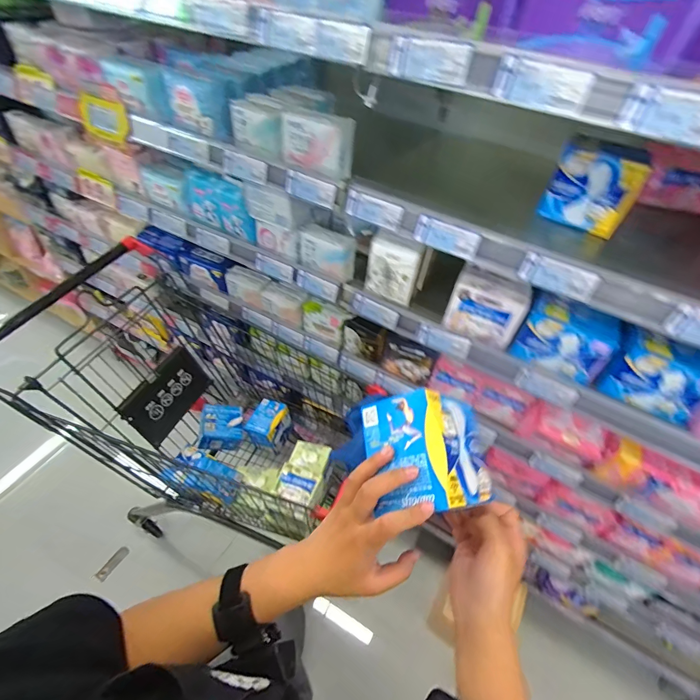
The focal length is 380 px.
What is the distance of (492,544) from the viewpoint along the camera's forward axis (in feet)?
1.169

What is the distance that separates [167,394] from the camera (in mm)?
1042

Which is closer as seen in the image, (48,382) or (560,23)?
(560,23)

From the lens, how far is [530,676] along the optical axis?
1425 mm

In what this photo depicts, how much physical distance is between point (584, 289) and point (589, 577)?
0.900 meters

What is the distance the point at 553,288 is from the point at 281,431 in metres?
0.798

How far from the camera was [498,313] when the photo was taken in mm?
633

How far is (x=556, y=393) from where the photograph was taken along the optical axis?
649 millimetres

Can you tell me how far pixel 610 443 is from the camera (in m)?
0.700

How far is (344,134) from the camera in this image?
59.2 centimetres

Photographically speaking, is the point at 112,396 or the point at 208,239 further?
the point at 112,396

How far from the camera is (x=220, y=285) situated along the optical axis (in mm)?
1059

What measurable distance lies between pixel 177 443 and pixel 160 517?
0.472m

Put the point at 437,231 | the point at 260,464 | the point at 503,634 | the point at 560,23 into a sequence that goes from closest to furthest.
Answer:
the point at 503,634 → the point at 560,23 → the point at 437,231 → the point at 260,464

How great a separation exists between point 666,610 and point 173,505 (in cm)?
129.3

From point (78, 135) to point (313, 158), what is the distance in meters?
0.802

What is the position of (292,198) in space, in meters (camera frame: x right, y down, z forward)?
(-0.106, -0.277, 0.700)

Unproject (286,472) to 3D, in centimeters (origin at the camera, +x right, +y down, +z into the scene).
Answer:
(-14.8, 28.4, 88.6)

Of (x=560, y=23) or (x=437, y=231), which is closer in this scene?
(x=560, y=23)

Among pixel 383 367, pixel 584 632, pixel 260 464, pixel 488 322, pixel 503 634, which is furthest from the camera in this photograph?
pixel 584 632

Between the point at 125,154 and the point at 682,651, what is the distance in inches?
76.27

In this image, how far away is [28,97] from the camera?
951 mm

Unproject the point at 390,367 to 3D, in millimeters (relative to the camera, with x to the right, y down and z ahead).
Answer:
(92, 40, 865)
